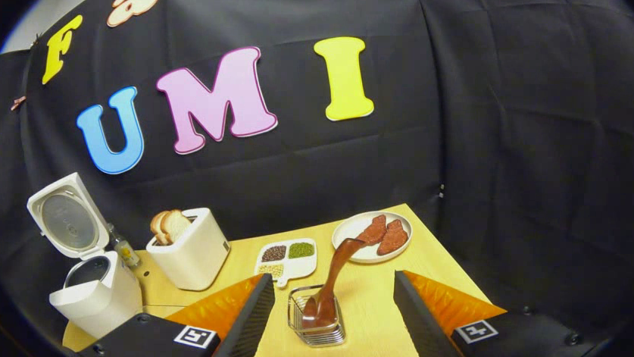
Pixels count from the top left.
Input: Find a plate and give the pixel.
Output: (365, 254)
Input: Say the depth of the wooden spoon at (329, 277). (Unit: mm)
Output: around 330 millimeters
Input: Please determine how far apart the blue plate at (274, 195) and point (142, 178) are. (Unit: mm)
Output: I don't see a blue plate.
